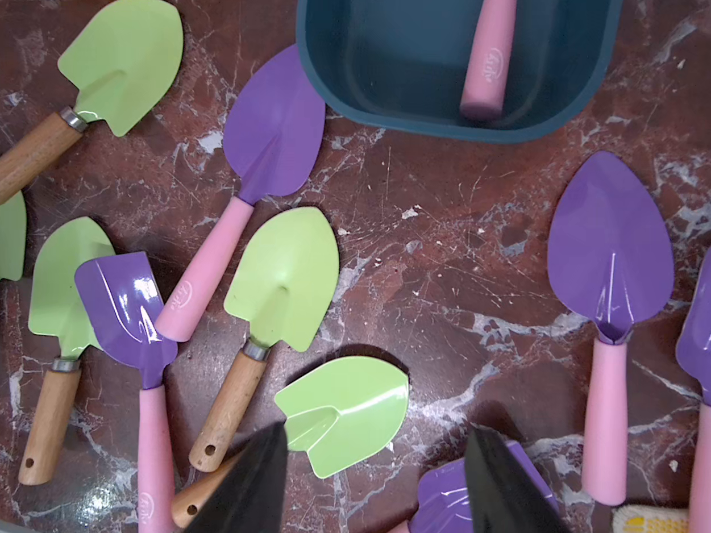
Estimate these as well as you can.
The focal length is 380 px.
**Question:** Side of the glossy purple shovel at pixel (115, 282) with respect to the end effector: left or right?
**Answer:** left

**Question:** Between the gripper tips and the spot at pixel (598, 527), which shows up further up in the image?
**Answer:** the gripper tips

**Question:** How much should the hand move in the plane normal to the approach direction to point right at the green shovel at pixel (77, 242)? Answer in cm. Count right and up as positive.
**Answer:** [-24.0, -6.0]

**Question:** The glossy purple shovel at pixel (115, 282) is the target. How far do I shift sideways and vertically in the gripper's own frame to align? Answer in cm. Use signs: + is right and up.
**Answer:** [-19.6, -7.6]

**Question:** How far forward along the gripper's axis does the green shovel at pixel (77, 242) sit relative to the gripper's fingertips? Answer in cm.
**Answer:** 20.4

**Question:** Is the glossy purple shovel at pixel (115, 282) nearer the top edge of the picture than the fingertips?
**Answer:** yes

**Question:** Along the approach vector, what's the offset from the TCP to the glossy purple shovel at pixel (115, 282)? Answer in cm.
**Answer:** 17.6

